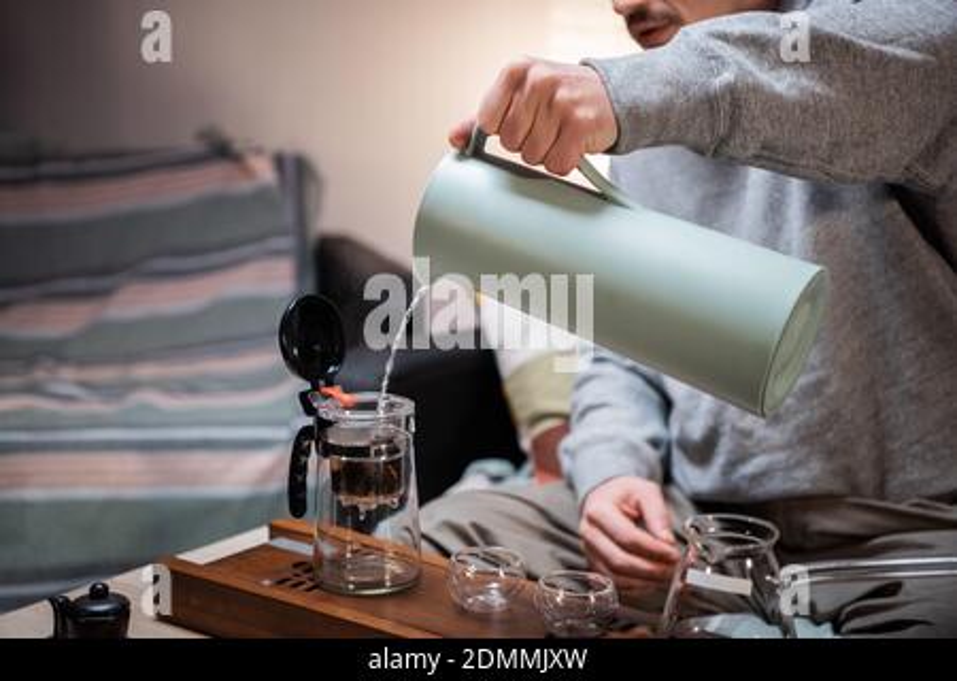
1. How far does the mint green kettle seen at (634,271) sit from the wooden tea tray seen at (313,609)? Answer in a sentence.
The straight-line distance between the wooden tea tray seen at (313,609) and the mint green kettle seen at (634,271) is 33 cm.
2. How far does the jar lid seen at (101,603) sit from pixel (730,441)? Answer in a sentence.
The straight-line distance between pixel (730,441) and the jar lid seen at (101,603) is 54 cm.
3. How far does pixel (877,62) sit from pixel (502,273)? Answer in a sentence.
The straight-line distance between pixel (502,273) and pixel (877,62) is 30 cm.
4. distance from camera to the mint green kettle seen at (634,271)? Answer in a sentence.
In camera coordinates, the mint green kettle seen at (634,271) has a depth of 117 cm.
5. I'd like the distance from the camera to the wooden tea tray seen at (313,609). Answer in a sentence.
The distance between the lens and the wooden tea tray seen at (313,609) is 125 cm.
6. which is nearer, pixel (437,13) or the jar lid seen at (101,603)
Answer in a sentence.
Comparing pixel (437,13) with the jar lid seen at (101,603), the nearer to the camera is the jar lid seen at (101,603).
